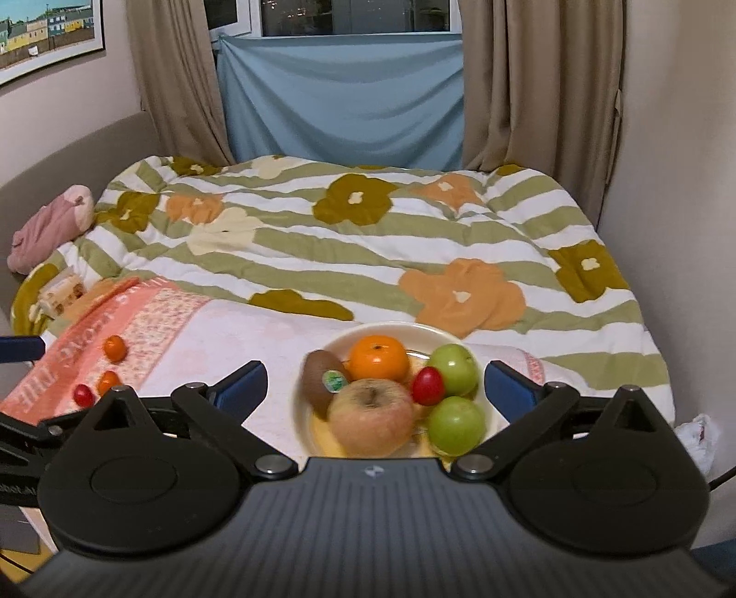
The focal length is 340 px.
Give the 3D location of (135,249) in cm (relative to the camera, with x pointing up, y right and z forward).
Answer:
(11.1, -78.1, 93.1)

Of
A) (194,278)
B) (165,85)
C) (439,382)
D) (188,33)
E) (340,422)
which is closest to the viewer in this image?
(340,422)

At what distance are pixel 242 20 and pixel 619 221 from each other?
1846mm

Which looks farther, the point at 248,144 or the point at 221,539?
the point at 248,144

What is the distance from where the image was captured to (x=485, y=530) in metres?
0.04

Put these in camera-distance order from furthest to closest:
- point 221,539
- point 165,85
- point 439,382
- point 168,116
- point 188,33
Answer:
point 168,116 → point 165,85 → point 188,33 → point 439,382 → point 221,539

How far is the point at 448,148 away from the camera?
142.0 centimetres

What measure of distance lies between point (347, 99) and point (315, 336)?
1.29 metres

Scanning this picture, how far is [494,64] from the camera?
926 millimetres

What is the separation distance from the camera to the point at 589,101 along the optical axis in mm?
979

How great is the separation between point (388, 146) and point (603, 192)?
96.7cm

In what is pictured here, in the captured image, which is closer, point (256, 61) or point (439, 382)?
point (439, 382)

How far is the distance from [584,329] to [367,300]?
462 mm

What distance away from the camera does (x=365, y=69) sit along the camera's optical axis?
49.94 inches

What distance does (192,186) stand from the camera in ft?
3.93

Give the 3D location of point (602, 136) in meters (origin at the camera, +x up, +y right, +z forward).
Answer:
(0.565, 0.885, 1.015)

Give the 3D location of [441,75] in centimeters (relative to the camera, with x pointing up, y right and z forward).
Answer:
(86.3, 28.6, 122.1)

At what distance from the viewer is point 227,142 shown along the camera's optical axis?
149.5 centimetres

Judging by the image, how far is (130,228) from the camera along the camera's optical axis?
0.94 meters

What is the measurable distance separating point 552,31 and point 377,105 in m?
0.81

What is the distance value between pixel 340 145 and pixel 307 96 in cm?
28.2

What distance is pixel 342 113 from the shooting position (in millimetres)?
1404

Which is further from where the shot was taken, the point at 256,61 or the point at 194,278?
the point at 256,61
